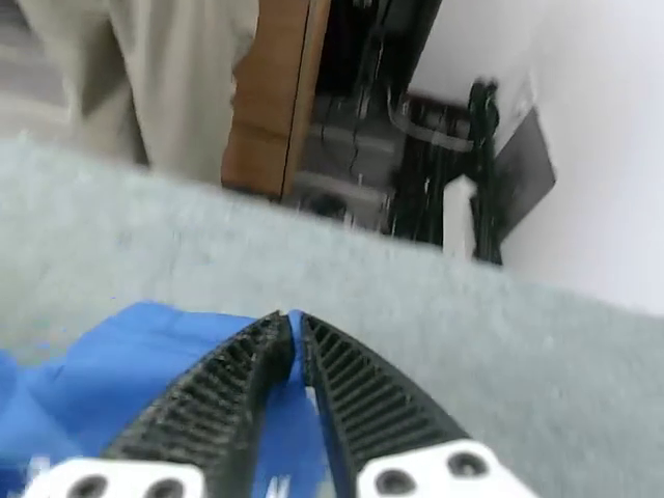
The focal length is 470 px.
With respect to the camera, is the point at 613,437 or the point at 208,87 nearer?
the point at 613,437

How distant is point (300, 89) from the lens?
35.35 inches

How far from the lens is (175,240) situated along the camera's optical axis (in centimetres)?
37.8

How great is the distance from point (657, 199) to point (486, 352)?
0.396m

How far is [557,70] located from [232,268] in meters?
0.811

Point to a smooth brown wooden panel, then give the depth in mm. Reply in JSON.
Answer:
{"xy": [281, 93], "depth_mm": 906}

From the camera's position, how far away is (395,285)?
1.221 feet

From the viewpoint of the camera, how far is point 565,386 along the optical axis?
34.4 cm

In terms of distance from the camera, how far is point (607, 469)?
1.036 feet

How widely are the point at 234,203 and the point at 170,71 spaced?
0.936 feet

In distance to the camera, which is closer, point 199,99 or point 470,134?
point 199,99

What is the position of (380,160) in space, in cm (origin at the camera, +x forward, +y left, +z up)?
(122.8, -14.2, 21.4)

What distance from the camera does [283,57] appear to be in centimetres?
84.4

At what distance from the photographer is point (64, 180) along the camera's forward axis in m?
0.402

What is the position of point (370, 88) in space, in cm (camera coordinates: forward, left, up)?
(134.9, -12.9, 43.9)

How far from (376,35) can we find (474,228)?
1.880ft

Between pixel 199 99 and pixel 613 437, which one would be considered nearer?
pixel 613 437

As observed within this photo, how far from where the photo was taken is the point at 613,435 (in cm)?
32.8
